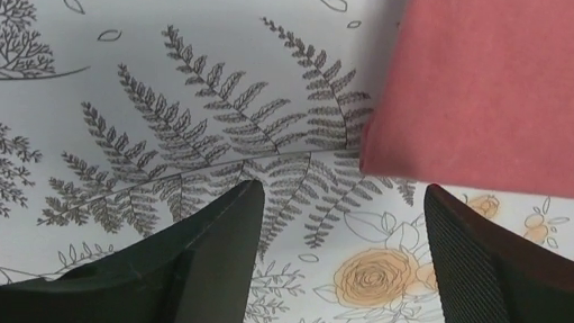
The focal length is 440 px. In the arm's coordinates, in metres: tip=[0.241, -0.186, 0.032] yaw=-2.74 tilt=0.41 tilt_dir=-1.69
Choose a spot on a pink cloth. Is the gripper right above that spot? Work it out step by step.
Pink cloth: pixel (550, 73)
Where the gripper would land: (329, 162)
Offset right in the picture ≈ 0.078 m
Offset up in the picture ≈ 0.033 m
Picture right, in the arm's axes = (cos(yaw), sin(yaw)) = (cos(-2.74), sin(-2.74)) = (-0.920, -0.391)
Picture up, in the arm's axes = (-sin(yaw), cos(yaw)) = (0.391, -0.920)
Move = offset right × picture right + offset up × picture up = 0.078 × (-0.920, -0.391) + 0.033 × (0.391, -0.920) = (-0.059, -0.061) m
Target = tip + move = (0.241, -0.186) + (-0.059, -0.061) = (0.182, -0.247) m
Distance to move = √((-0.059)² + (-0.061)²) = 0.085 m
Lined up (within 0.02 m)? 0.085 ≥ 0.02, so no
